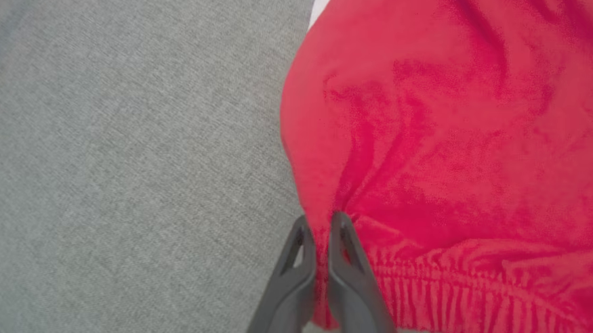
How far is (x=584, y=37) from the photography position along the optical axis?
11.7 centimetres

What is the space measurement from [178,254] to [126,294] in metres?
0.02

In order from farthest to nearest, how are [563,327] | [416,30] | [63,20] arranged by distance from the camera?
1. [63,20]
2. [416,30]
3. [563,327]

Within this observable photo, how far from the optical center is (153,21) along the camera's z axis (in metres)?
0.17

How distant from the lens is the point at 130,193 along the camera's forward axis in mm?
141

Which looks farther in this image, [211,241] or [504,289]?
[211,241]

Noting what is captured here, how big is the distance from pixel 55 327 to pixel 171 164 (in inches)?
3.03

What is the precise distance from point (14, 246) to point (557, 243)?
0.698ft

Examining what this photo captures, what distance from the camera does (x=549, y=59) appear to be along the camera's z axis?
11.9 centimetres

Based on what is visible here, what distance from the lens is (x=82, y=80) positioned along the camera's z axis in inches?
6.50

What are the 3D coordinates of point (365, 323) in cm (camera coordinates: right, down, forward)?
(1.3, 2.9, 6.1)

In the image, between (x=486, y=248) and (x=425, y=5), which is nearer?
(x=486, y=248)

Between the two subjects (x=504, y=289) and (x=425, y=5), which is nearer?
(x=504, y=289)

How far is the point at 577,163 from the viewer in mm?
106

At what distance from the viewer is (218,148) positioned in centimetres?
14.0

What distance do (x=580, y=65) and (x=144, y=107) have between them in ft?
0.58

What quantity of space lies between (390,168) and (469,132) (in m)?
0.03

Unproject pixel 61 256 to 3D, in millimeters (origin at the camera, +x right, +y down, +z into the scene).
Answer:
(-96, 37, 139)

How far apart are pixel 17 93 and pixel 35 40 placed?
3.2cm

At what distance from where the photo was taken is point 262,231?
0.414ft

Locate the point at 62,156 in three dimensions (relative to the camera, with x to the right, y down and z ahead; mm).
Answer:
(-105, -5, 153)

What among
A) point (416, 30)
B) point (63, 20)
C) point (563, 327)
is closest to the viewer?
point (563, 327)

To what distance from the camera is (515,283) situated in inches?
4.05
